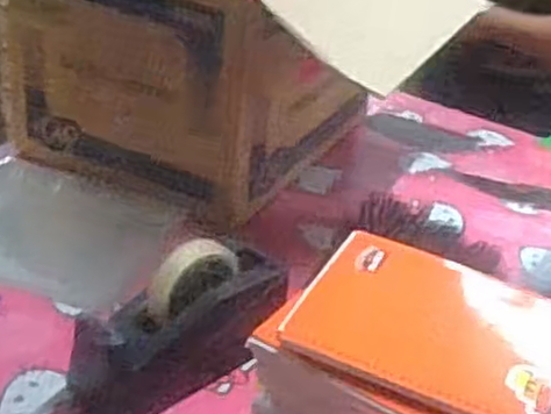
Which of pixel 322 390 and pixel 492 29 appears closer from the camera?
pixel 322 390

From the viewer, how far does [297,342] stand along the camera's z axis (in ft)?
1.875

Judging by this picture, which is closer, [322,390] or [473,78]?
[322,390]

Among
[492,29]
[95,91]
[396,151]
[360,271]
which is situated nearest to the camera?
[360,271]

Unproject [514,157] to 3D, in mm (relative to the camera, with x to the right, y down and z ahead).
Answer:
(378, -78, 1290)

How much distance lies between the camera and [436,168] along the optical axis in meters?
1.234

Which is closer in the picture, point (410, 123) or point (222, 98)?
point (222, 98)

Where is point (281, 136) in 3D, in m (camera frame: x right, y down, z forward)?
(0.008, -0.089, 1.052)

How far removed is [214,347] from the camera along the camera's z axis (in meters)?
0.782

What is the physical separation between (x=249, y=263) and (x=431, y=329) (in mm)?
265

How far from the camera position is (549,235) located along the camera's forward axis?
109.0 centimetres

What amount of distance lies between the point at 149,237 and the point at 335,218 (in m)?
0.243

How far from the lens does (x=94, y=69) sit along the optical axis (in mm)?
1031

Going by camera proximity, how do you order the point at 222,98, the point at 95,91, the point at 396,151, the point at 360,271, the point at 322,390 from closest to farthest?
1. the point at 322,390
2. the point at 360,271
3. the point at 222,98
4. the point at 95,91
5. the point at 396,151

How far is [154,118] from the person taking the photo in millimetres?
1024

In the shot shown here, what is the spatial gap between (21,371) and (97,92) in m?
0.394

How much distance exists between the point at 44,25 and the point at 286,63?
0.997 ft

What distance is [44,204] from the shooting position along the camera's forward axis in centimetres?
106.0

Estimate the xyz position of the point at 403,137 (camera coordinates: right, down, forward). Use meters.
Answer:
(0.205, -0.111, 1.313)

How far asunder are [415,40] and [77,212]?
47.8 cm

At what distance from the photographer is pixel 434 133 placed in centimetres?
134.3

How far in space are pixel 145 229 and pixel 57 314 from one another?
9.42 inches

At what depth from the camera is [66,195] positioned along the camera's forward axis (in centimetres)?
107.3
